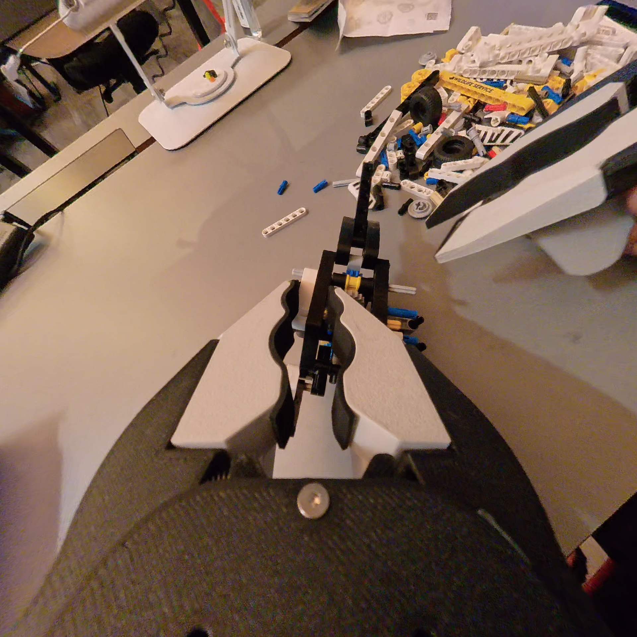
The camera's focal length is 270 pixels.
What depth does the camera see the spot at pixel <159, 181> at (mm)? Answer in a sentence.
The depth of the spot at pixel <159, 181> is 348 millimetres.

What depth does the camera see the spot at pixel <508, 454> at (mm)? Answer in a sentence.
The depth of the spot at pixel <508, 454> is 62 millimetres.

What depth does the camera see the spot at pixel <137, 19> at (mm)? Answer in a sentence.
The depth of the spot at pixel <137, 19> is 1373 millimetres.

What depth does the camera see the spot at pixel <589, 159> at (mm)? Answer in a sentence.
The depth of the spot at pixel <589, 159> is 102 millimetres.

What depth does the camera see the spot at pixel <352, 468> at (mm)? Answer in a sentence.
The depth of the spot at pixel <352, 468> is 165 millimetres.

